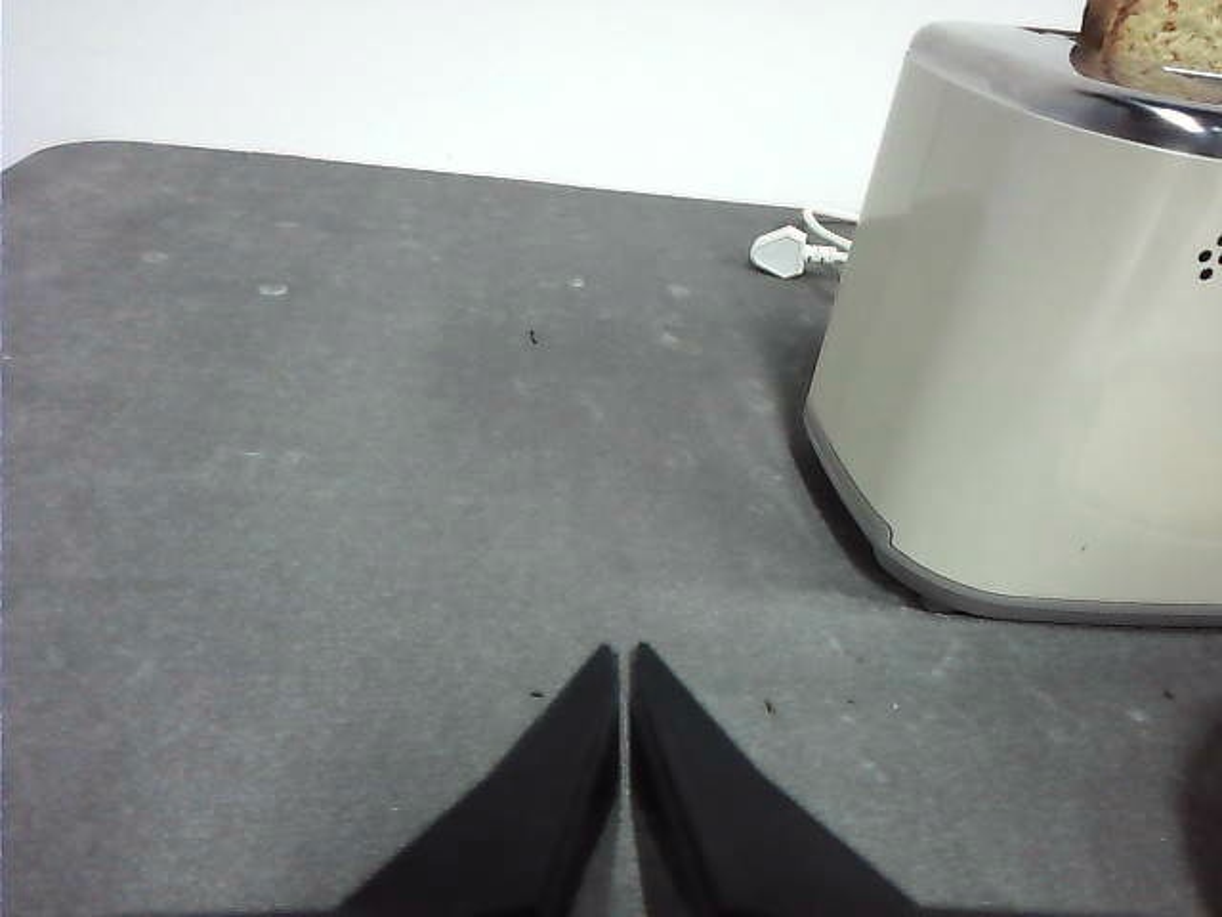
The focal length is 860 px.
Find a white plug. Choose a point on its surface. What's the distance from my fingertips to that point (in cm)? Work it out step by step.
Where the fingertips would meet: at (632, 667), depth ~ 12.3 cm
White plug: at (783, 253), depth ~ 60.3 cm
Forward = object depth - fingertip depth = 60.3 - 12.3 = 48.0 cm
Right of the fingertips ~ 10.9 cm
Down from the fingertips ~ -17.3 cm
Distance = sqrt(forward**2 + right**2 + down**2) = sqrt(48.0**2 + 10.9**2 + (-17.3)**2) = 52.2 cm
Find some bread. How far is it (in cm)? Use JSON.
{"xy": [1131, 39], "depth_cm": 29.8}
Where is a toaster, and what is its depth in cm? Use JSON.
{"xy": [1012, 411], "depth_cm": 26.9}
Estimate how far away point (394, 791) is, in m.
0.238
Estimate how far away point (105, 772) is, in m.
0.232
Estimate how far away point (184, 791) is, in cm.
23.1
